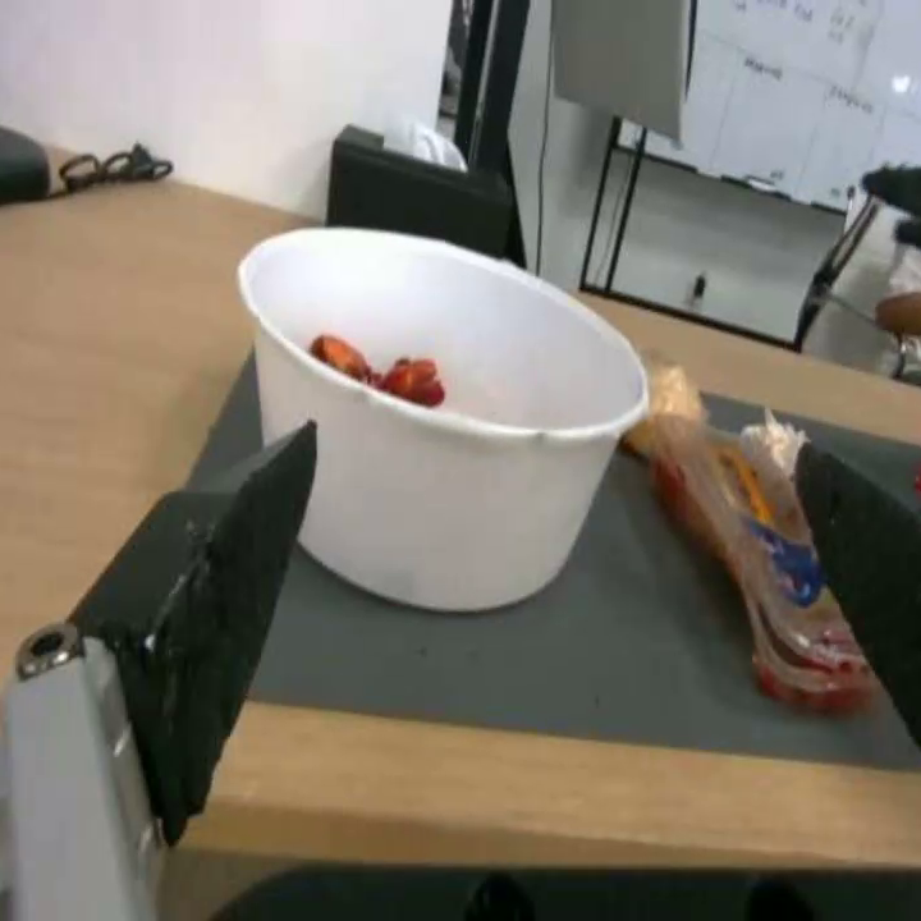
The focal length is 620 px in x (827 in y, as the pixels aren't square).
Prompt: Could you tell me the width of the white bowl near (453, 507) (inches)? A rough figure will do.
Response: roughly 7 inches

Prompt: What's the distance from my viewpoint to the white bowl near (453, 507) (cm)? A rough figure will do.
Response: roughly 29 centimetres

